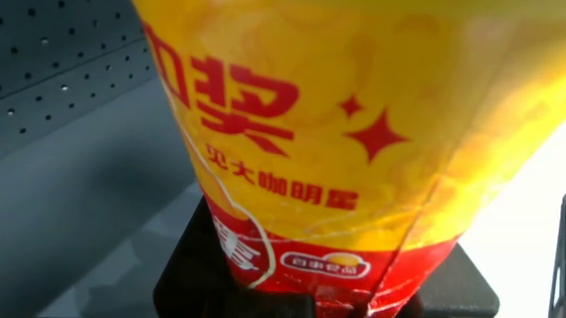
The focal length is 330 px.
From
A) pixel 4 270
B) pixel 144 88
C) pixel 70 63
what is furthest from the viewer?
pixel 144 88

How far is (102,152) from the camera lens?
0.34 m

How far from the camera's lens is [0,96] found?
283 mm

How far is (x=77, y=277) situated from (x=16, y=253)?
5.2 cm

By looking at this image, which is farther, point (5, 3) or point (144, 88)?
point (144, 88)

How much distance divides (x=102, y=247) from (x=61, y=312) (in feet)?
0.17

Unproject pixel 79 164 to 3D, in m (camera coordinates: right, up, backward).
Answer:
(-0.196, -0.005, -0.321)

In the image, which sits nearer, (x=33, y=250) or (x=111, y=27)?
(x=33, y=250)

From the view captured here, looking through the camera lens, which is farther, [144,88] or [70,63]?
[144,88]

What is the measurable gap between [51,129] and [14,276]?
15.3cm

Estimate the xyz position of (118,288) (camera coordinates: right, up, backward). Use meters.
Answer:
(-0.125, -0.099, -0.254)

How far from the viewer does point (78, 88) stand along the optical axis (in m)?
0.34

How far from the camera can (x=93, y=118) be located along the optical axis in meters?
0.36

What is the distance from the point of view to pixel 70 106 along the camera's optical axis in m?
0.35

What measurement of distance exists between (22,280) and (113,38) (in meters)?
0.24

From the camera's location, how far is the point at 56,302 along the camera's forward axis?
240 mm

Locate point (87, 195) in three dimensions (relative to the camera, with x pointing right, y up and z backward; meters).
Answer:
(-0.177, -0.033, -0.301)

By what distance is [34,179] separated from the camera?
0.30 metres

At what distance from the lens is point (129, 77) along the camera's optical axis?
393 mm

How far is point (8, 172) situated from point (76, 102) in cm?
9.0

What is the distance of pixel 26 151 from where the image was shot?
32.0cm

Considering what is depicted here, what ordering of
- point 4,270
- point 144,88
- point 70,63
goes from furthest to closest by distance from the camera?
point 144,88 → point 70,63 → point 4,270

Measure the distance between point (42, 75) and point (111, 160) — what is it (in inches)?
3.83
